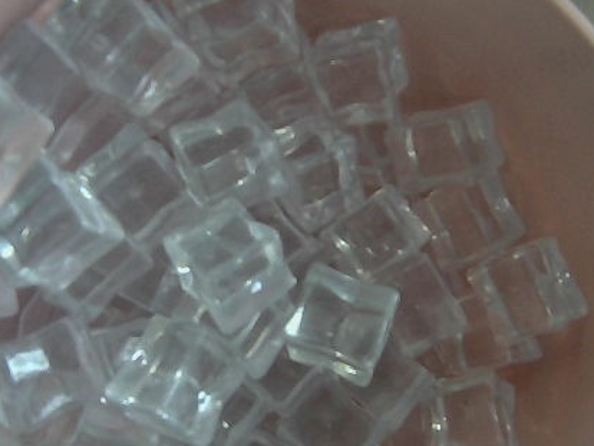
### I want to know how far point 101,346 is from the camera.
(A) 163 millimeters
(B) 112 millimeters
(A) 163 millimeters

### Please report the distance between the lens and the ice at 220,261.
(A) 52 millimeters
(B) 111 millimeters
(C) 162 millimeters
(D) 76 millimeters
(C) 162 millimeters

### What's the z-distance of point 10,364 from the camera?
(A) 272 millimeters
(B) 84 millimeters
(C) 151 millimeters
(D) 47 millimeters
(C) 151 millimeters

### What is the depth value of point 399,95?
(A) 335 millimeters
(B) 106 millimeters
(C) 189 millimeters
(C) 189 millimeters

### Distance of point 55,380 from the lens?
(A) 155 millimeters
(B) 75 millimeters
(A) 155 millimeters

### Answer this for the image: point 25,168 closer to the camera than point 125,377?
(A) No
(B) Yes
(B) Yes

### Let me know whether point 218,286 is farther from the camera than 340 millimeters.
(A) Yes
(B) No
(B) No

